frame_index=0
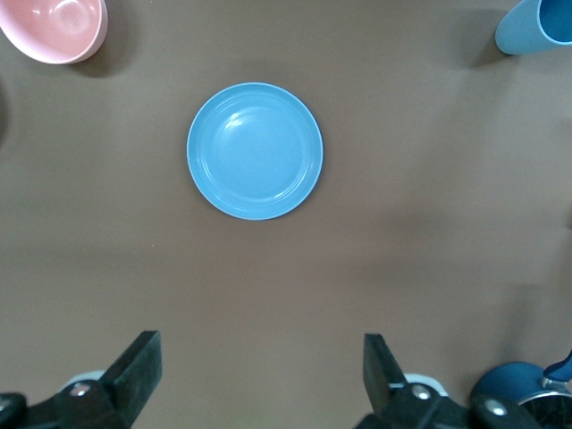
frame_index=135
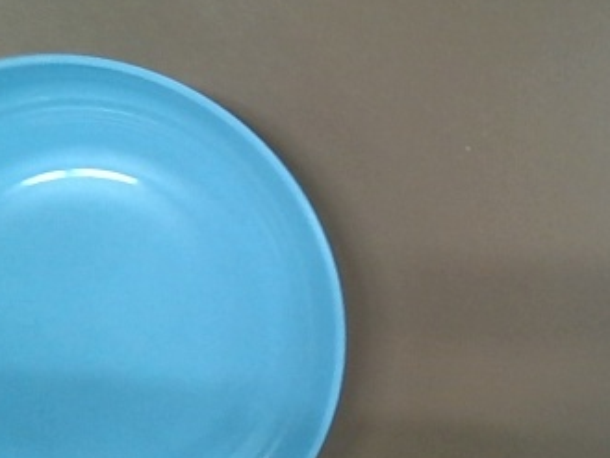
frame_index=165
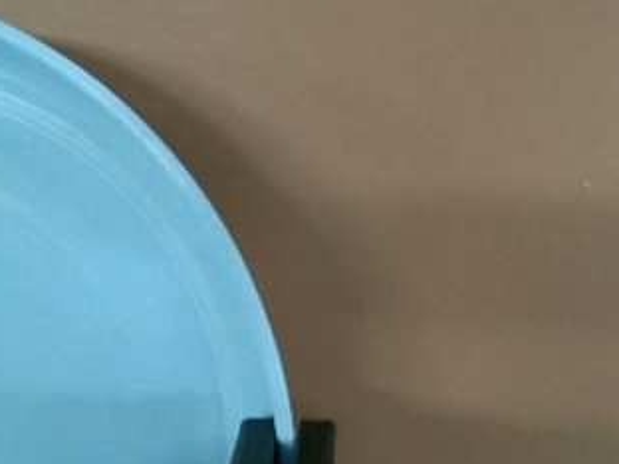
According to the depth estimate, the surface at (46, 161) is 16.7 centimetres from the camera.
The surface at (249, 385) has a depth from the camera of 16.8 centimetres.
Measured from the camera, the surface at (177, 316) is 17.2 centimetres away.
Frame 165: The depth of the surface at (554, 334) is 18.7 centimetres.
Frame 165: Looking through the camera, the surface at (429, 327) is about 18.9 centimetres away.
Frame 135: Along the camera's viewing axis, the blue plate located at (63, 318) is 28.0 centimetres out.
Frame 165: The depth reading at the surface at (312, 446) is 14.7 centimetres.
